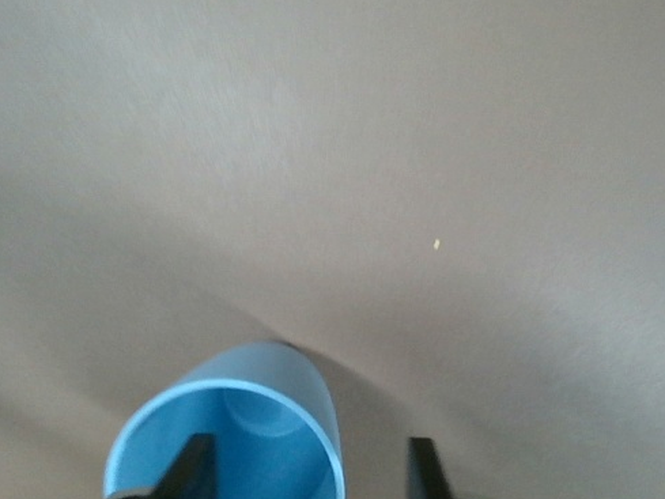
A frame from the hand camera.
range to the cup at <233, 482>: 24.0 centimeters
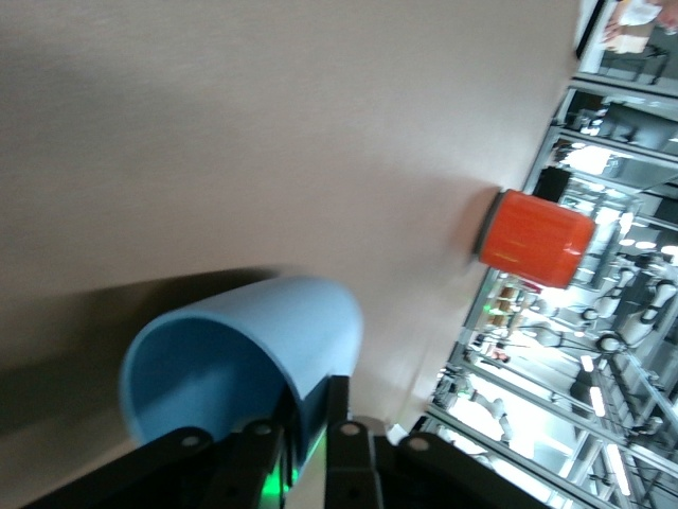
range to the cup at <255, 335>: 13.2 centimeters
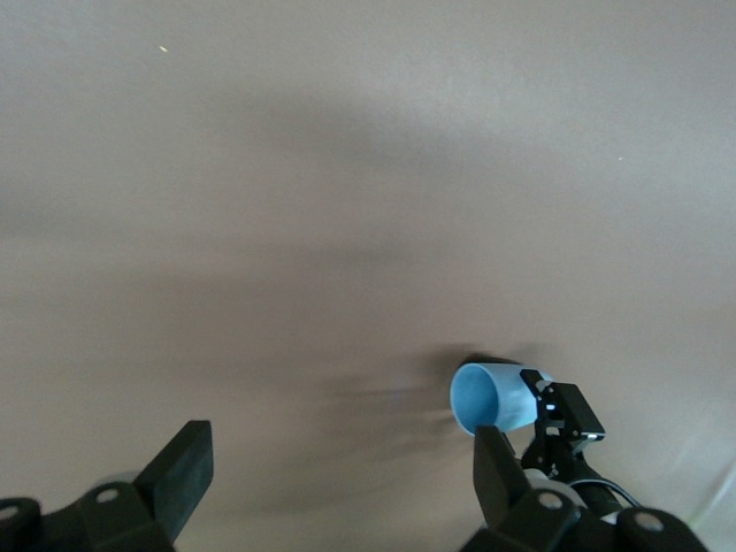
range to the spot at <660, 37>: 41.9 centimeters
